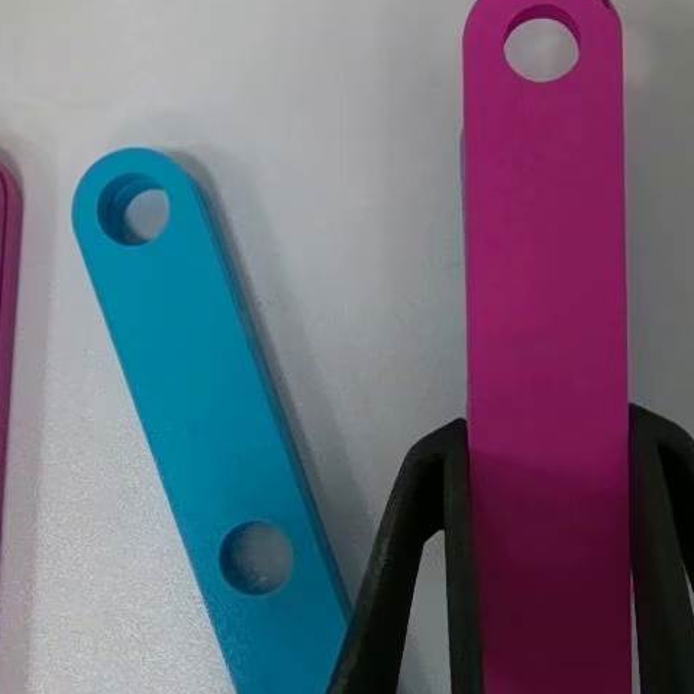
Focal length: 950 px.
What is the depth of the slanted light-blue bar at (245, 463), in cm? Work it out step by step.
Actual span ≈ 1.9 cm
Endpoints: (165, 491), (298, 445)
Span in the image = √((298 − 165)² + (491 − 445)²) = 141 px
Depth = focal length × actual span / span in the image = 950 × 1.9 / 141 = 12.8 cm
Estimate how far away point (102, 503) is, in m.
0.14
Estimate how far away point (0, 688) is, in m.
0.14
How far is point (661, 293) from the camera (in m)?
0.13
